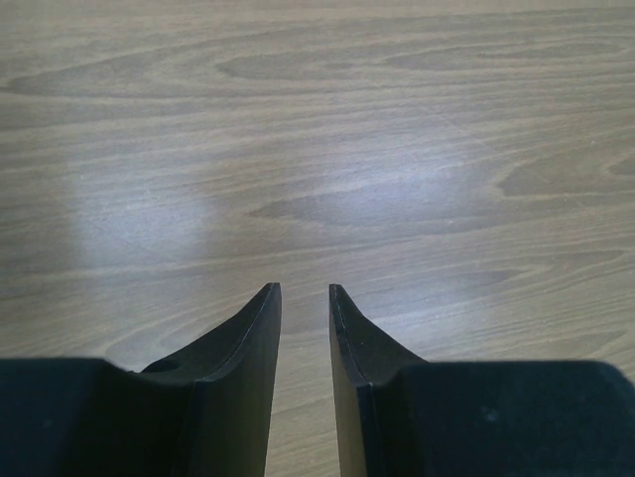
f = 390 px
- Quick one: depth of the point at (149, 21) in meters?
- ~0.232 meters
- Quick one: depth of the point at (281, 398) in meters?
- ~0.277 meters
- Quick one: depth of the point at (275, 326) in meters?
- ~0.136 meters
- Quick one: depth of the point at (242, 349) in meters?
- ~0.085 meters
